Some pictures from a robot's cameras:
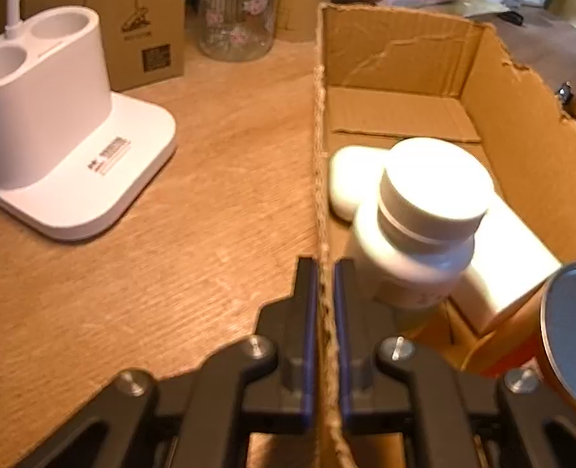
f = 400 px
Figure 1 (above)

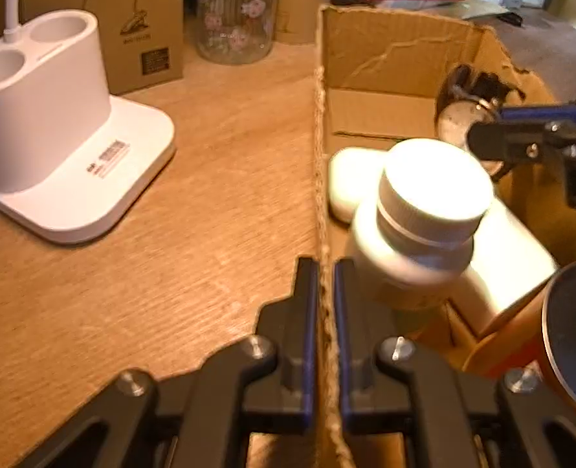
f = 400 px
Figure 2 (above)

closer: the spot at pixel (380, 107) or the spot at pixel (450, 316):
The spot at pixel (450, 316)
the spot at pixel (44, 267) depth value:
16 cm
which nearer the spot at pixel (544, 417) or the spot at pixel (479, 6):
The spot at pixel (544, 417)
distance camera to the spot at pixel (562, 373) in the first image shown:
8 cm
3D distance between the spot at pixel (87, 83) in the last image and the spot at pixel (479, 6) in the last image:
52 cm
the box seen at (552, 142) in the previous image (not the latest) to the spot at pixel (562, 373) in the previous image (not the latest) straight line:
14 cm
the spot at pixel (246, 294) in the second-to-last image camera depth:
17 cm
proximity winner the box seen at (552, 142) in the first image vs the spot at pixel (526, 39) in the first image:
The box seen at (552, 142) in the first image
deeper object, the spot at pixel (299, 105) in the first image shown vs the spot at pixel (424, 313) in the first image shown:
The spot at pixel (299, 105) in the first image shown
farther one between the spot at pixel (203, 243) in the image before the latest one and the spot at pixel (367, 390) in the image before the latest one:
The spot at pixel (203, 243) in the image before the latest one
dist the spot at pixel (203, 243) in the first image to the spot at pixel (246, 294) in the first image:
3 cm
